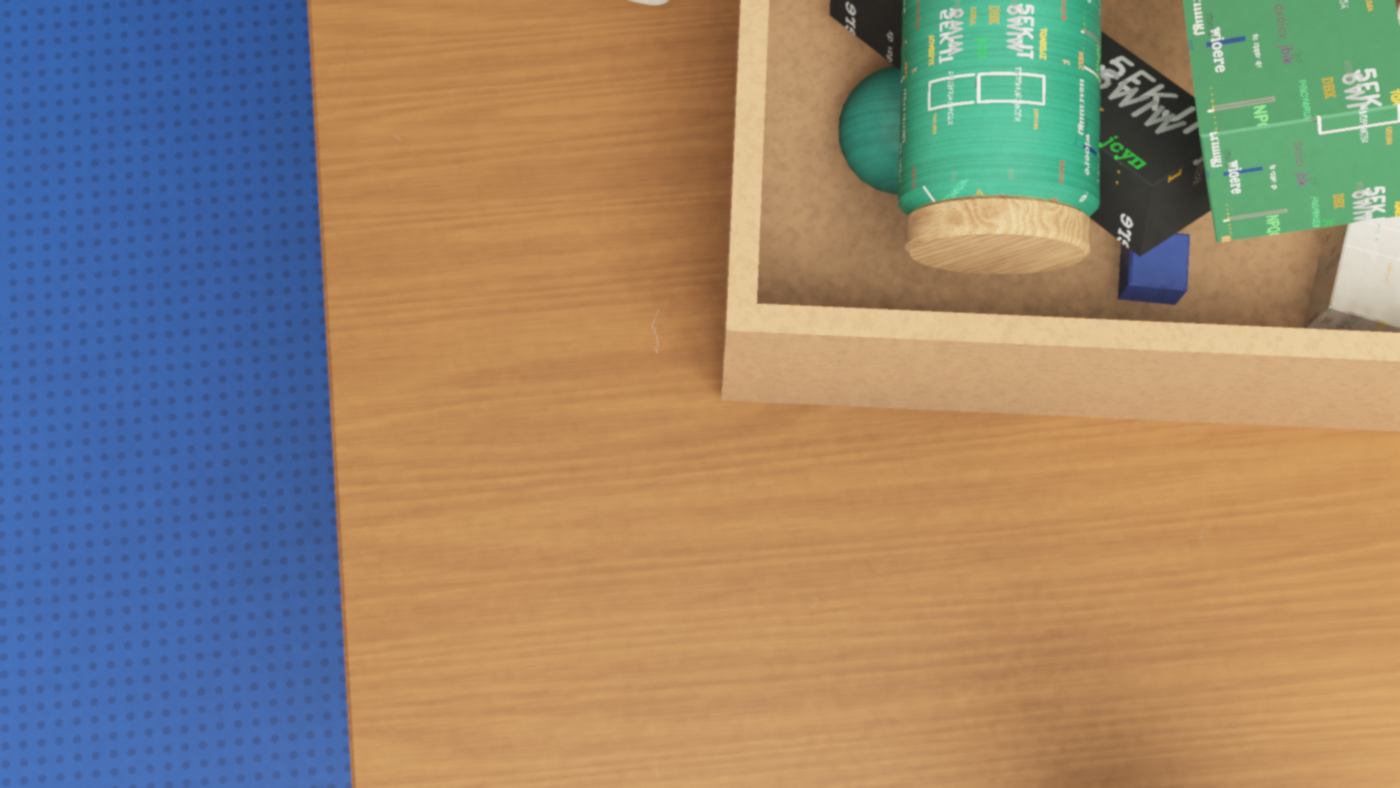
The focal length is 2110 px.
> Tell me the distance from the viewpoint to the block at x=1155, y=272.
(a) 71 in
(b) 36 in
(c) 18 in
b
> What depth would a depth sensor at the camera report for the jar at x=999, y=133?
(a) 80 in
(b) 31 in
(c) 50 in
b
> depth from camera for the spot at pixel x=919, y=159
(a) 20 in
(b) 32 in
b
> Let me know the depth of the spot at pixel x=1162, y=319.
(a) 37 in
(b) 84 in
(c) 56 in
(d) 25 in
a
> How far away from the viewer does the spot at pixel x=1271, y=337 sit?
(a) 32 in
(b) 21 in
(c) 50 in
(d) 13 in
a
